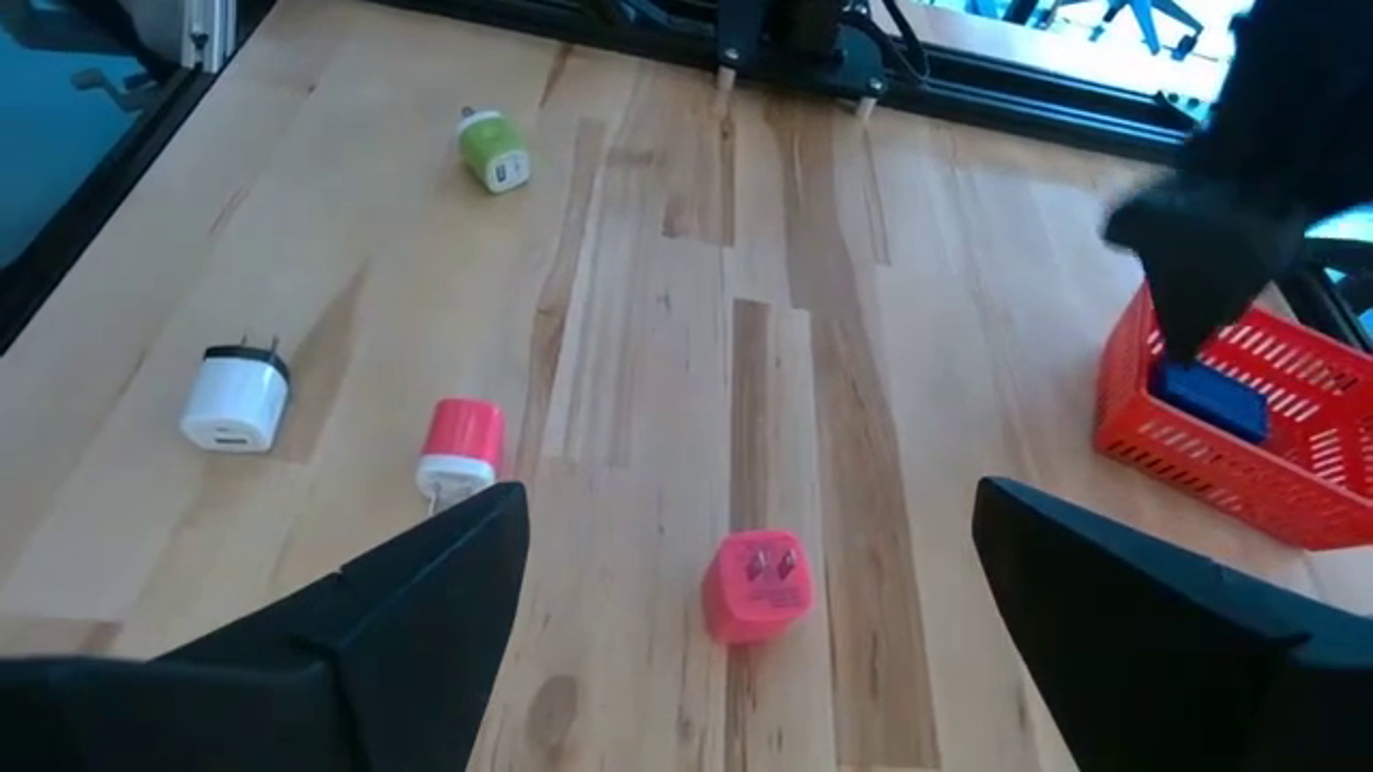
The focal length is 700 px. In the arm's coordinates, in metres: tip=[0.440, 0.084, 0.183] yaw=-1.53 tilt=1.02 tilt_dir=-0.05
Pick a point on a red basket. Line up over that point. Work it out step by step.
Red basket: pixel (1290, 483)
Going straight down, the gripper lands at: (655, 742)
Error right in the image ≈ 0.300 m
Error up in the image ≈ 0.114 m
Image right, in the arm's axes = (cos(yaw), sin(yaw)) = (cos(-1.53), sin(-1.53)) = (0.041, -0.999)
Image up, in the arm's axes = (-sin(yaw), cos(yaw)) = (0.999, 0.041)
Move = error right × image right + error up × image up = 0.300 × (0.041, -0.999) + 0.114 × (0.999, 0.041) = (0.126, -0.295) m
Target = tip + move = (0.440, 0.084) + (0.126, -0.295) = (0.566, -0.211) m
Distance to move = √(0.126² + (-0.295)²) = 0.321 m
Lined up before moving (within 0.02 m)? 0.321 ≥ 0.02, so no
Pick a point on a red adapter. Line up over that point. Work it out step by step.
Red adapter: pixel (756, 588)
Going straight down, the gripper lands at: (655, 742)
Error right in the image ≈ 0.032 m
Error up in the image ≈ 0.047 m
Image right, in the arm's axes = (cos(yaw), sin(yaw)) = (cos(-1.53), sin(-1.53)) = (0.041, -0.999)
Image up, in the arm's axes = (-sin(yaw), cos(yaw)) = (0.999, 0.041)
Move = error right × image right + error up × image up = 0.032 × (0.041, -0.999) + 0.047 × (0.999, 0.041) = (0.048, -0.030) m
Target = tip + move = (0.440, 0.084) + (0.048, -0.030) = (0.488, 0.054) m
Distance to move = √(0.048² + (-0.030)²) = 0.057 m
Lined up before moving (within 0.02 m)? 0.057 ≥ 0.02, so no
